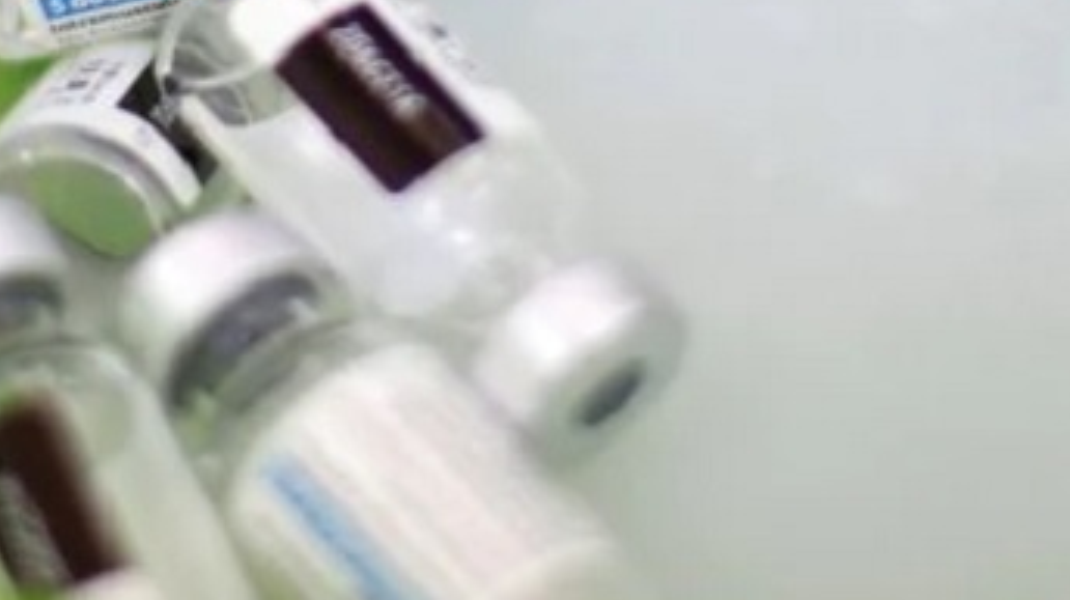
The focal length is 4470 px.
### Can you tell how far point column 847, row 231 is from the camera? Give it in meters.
~0.440 meters

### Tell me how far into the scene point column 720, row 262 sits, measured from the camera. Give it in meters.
~0.438 meters

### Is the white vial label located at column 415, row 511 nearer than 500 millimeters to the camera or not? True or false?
True

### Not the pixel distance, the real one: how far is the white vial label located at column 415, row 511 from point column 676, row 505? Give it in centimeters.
~5.2 centimeters

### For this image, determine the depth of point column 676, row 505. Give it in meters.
~0.421 meters

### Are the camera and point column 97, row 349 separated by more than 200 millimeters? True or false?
True

